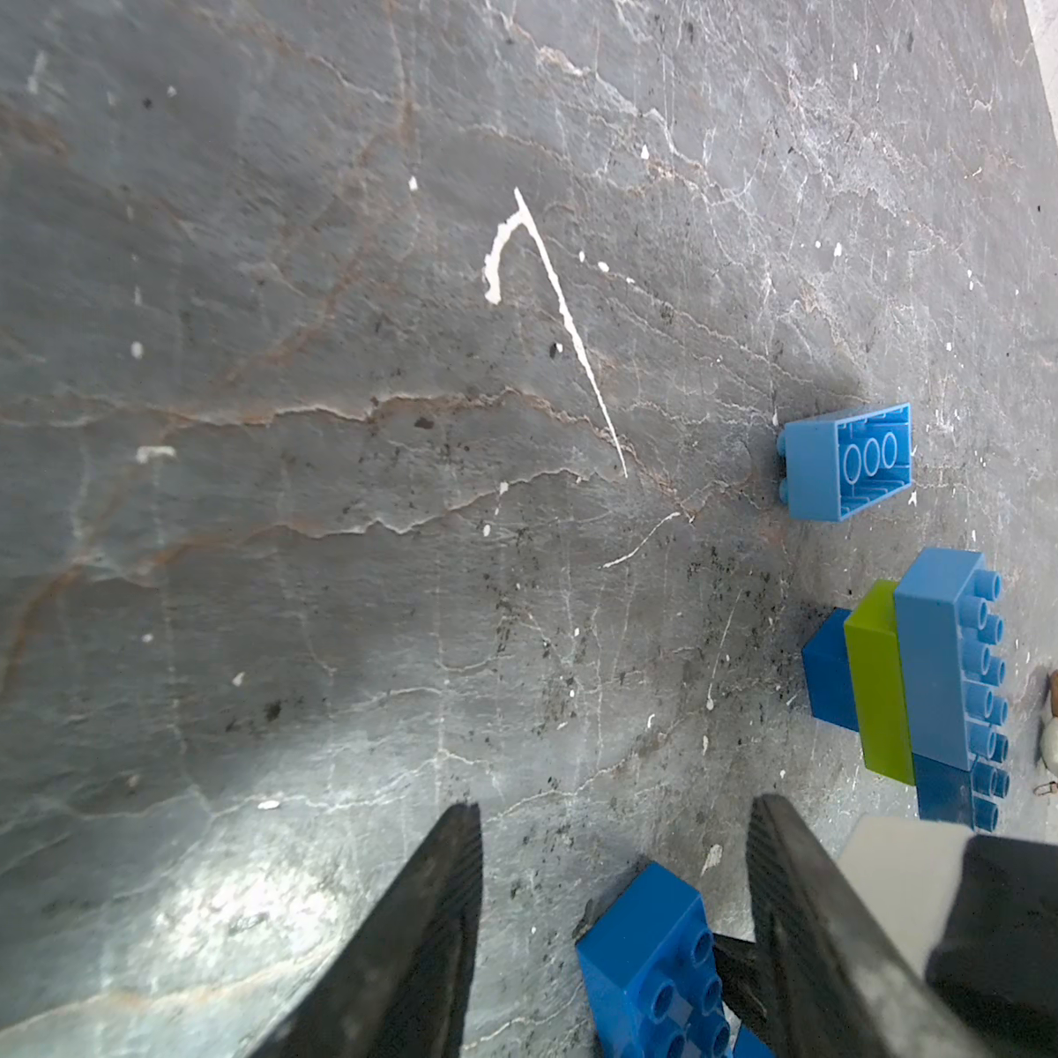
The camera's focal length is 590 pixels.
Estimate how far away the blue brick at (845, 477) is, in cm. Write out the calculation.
Actual size ≈ 3.5 cm
Opposite edges: (842, 411), (848, 516)
Size in the image = √((848 − 842)² + (516 − 411)²) = 105 px
Distance from the camera = focal length × actual size / size in the image = 590 × 3.5 / 105 = 19.7 cm
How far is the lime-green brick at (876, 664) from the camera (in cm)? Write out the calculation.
Actual size ≈ 6.8 cm
Opposite edges: (869, 591), (887, 776)
Size in the image = √((887 − 869)² + (776 − 591)²) = 186 px
Distance from the camera = focal length × actual size / size in the image = 590 × 6.8 / 186 = 21.6 cm
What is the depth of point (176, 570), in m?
0.093
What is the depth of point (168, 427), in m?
0.092
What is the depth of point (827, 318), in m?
0.234
